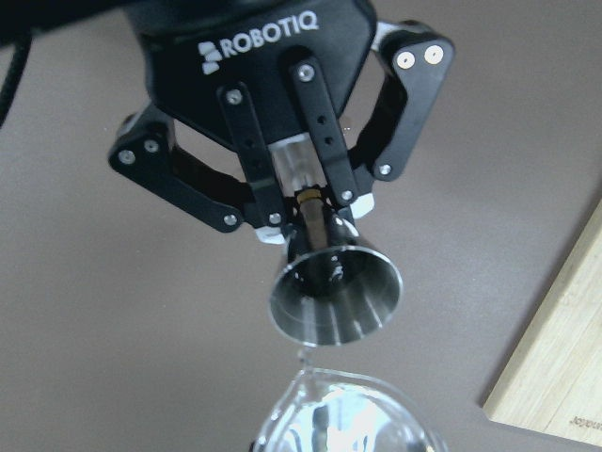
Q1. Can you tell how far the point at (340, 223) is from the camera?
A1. That's 166 millimeters.

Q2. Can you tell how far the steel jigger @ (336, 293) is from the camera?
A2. That's 176 millimeters.

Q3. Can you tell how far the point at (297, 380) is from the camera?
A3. That's 413 millimeters.

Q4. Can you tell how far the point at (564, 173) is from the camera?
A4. That's 367 millimeters.

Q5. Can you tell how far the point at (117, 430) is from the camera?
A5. That's 417 millimeters.

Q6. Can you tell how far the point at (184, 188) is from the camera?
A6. That's 171 millimeters.

